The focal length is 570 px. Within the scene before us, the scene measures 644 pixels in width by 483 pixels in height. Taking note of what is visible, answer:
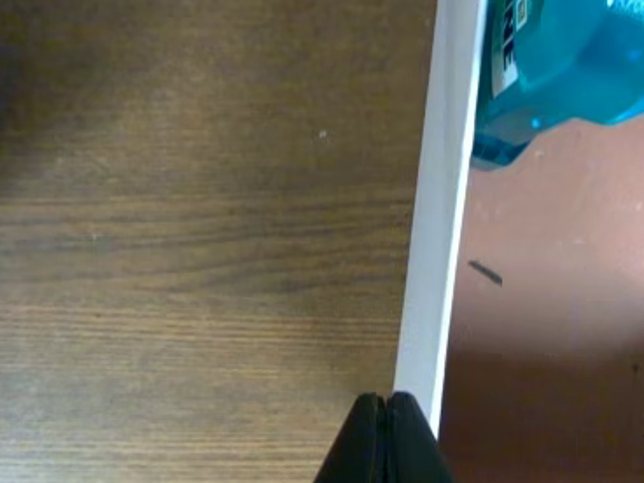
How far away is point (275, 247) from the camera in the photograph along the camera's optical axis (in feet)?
0.72

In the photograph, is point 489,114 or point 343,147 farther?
point 343,147

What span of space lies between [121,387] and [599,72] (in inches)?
7.77

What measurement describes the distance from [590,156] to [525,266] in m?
0.05

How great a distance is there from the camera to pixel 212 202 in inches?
8.64

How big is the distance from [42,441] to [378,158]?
6.41 inches

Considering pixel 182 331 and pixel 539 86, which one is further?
pixel 182 331

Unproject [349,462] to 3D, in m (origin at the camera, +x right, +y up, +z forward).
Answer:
(0.004, -0.027, 0.070)

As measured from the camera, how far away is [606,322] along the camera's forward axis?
0.21 m

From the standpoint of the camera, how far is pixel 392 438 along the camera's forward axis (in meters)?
0.08

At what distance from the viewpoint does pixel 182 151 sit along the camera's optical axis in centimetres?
22.0

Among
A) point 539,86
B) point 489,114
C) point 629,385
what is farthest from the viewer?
point 629,385

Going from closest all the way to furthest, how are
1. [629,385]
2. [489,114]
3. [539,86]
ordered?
[539,86], [489,114], [629,385]

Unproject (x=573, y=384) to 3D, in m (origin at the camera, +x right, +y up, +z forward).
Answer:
(0.097, -0.055, 0.211)

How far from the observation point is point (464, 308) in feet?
0.70

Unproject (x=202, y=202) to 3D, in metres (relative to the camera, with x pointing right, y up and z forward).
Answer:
(-0.044, 0.015, 0.220)

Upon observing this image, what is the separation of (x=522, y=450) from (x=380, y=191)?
4.44 inches

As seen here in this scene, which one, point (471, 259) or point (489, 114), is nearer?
point (489, 114)

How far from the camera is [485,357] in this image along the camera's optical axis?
0.697 ft

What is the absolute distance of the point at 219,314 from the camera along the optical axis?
22.0cm

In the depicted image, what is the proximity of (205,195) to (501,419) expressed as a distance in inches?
5.53

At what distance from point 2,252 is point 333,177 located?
0.12 metres

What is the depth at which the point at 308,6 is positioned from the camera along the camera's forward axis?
21.7 centimetres
